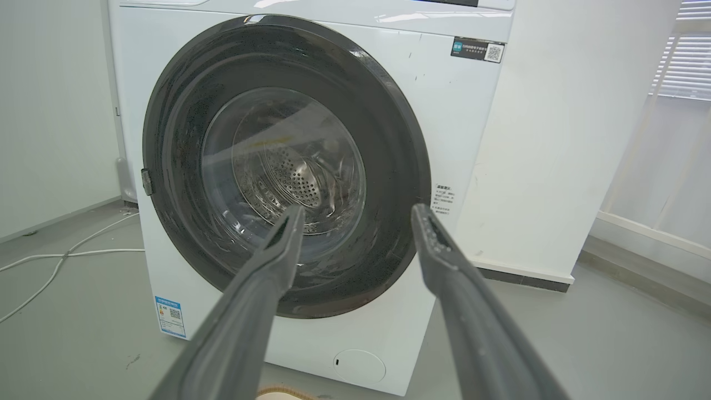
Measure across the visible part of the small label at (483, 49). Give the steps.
Physical size: about 6.7 cm
Opposite edges: (453, 45), (502, 53)
Size in pixels = sqrt((502 - 453)^2 + (53 - 45)^2) = 50 px
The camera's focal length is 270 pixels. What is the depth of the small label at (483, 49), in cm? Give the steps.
Depth = focal length * physical size / size in pixels = 270 * 6.7 / 50 = 36.2 cm
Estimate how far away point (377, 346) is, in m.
0.572
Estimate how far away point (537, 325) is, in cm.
91.0
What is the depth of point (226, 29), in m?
0.377
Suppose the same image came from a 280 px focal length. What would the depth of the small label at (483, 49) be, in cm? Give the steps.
Depth = focal length * physical size / size in pixels = 280 * 6.7 / 50 = 37.5 cm
